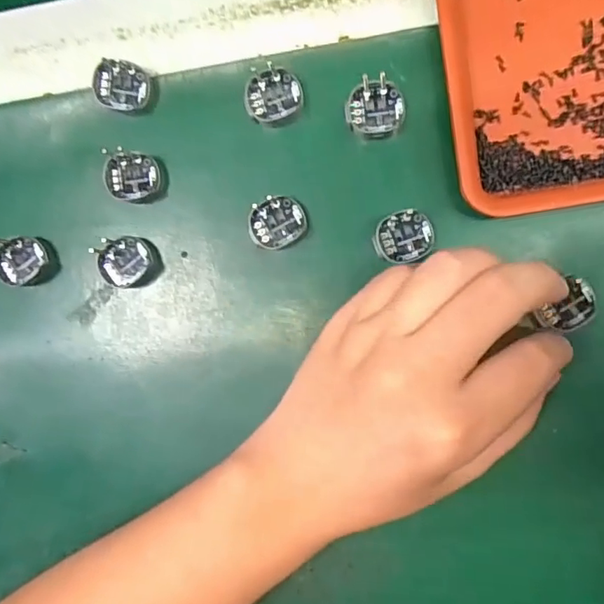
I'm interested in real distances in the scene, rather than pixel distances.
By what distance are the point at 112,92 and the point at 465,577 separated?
31.1 cm

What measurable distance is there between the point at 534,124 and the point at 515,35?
1.71 inches

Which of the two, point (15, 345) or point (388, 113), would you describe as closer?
point (388, 113)

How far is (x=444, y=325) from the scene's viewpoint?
0.191 m

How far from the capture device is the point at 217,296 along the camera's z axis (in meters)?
0.285

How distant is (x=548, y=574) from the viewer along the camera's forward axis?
0.924 ft

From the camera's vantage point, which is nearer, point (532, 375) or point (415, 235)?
point (532, 375)

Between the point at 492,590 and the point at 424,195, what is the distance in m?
0.207

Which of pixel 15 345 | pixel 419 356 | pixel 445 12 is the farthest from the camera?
pixel 15 345

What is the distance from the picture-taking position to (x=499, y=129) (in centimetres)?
26.0

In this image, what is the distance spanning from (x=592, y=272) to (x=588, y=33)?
113 mm

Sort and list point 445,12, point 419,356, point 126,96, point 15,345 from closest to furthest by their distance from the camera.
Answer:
point 419,356
point 445,12
point 126,96
point 15,345

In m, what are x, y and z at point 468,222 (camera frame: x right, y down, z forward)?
(0.082, -0.039, 0.267)

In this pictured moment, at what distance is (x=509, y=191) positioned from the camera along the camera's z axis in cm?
26.0

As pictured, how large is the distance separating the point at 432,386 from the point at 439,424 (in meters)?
0.013

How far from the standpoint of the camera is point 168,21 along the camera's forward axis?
0.280 metres

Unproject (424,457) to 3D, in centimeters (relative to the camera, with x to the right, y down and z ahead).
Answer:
(4.4, 5.6, 19.4)

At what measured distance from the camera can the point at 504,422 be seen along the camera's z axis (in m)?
0.193

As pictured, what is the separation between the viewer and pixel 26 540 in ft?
1.053

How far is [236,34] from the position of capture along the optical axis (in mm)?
277

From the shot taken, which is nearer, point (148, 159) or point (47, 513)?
point (148, 159)

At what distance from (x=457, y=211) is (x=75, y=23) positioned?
22.4 cm

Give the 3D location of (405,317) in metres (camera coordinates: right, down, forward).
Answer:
(0.039, 0.006, 0.202)
